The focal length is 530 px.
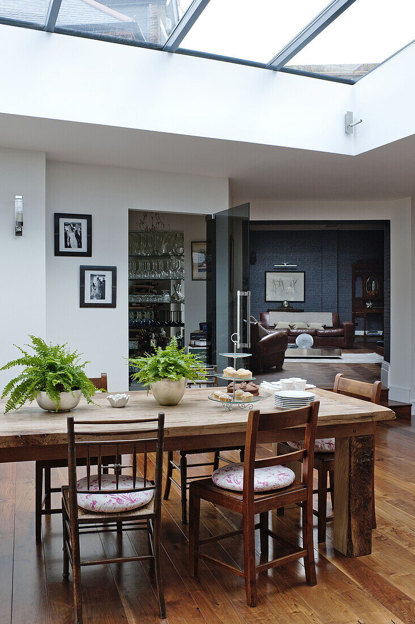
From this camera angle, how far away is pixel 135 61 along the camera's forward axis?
4.37 metres

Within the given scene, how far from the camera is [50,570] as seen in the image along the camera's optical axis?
8.29 feet

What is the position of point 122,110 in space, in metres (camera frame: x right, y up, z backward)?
(-0.71, 1.67, -4.38)

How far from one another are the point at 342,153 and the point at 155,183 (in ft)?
6.60

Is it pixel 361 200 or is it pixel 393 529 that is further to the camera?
pixel 361 200

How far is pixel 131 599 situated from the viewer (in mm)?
2278

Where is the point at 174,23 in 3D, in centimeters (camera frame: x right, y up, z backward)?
(-25, 223, -406)

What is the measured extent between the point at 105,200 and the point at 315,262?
897 cm

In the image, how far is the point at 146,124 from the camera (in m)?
4.45

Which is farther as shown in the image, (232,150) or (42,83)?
(232,150)

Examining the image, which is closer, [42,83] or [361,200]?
[42,83]

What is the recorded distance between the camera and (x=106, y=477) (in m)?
2.43

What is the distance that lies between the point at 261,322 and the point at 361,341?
2.60 meters

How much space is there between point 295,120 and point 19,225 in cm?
274

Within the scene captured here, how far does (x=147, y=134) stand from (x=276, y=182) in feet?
7.43

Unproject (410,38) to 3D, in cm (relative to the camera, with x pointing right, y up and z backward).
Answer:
(168, 225, -435)

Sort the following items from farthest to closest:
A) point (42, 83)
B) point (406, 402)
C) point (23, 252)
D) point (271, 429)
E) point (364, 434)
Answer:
point (406, 402) > point (23, 252) > point (42, 83) > point (364, 434) > point (271, 429)

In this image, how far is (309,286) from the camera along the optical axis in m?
13.7

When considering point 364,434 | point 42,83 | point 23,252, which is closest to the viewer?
point 364,434

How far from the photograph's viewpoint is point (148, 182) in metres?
5.77

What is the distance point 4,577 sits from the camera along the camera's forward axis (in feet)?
8.08

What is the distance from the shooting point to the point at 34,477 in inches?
158

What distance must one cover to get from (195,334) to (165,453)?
2808 millimetres
